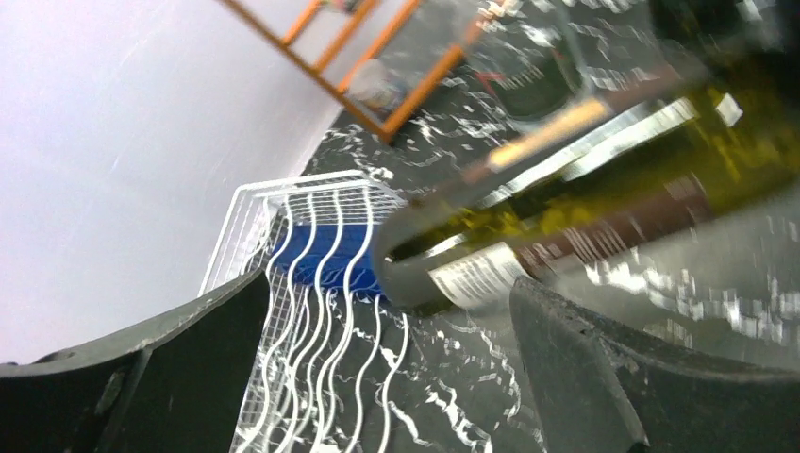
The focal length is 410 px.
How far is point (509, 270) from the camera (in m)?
0.198
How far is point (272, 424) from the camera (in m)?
0.518
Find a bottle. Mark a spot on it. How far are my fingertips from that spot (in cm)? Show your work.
Where the fingertips would meet: pixel (385, 279), depth ≈ 14.9 cm
Bottle: pixel (692, 153), depth ≈ 16.3 cm
Ahead = object depth − fingertip depth = 16.3 − 14.9 = 1.4 cm
Right of the fingertips ≈ 12.4 cm
Down from the fingertips ≈ -4.9 cm
Total distance = √(ahead² + right² + down²) = √(1.4² + 12.4² + (-4.9)²) = 13.4 cm
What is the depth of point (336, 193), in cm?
42.0
